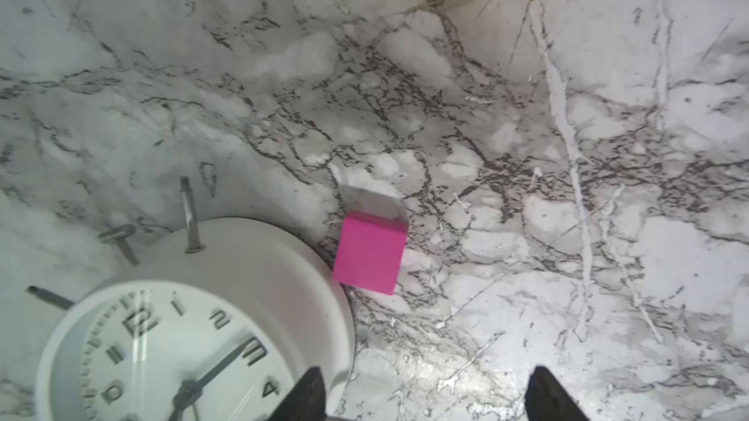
If you stood behind the lens, would the white round clock be on your right compared to the loose pink cube at <370, 255>?
Answer: no
A box must be placed so both the white round clock and the loose pink cube at <370, 255> are to its right in the image. Which one should it sit just beside, the white round clock or the loose pink cube at <370, 255>?
Answer: the white round clock
